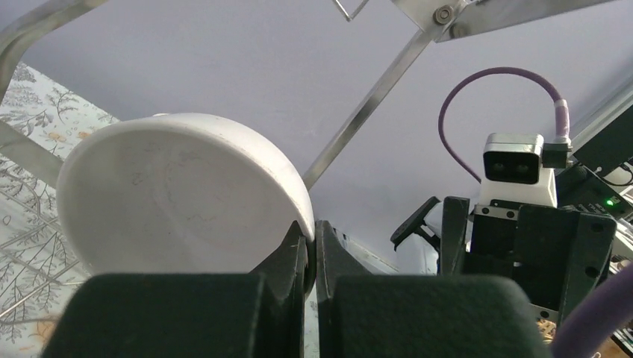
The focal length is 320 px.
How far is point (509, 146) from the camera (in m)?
0.27
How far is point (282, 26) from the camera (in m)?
0.53
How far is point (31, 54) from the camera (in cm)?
50.5
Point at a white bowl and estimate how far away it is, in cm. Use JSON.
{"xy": [183, 198], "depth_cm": 16.5}
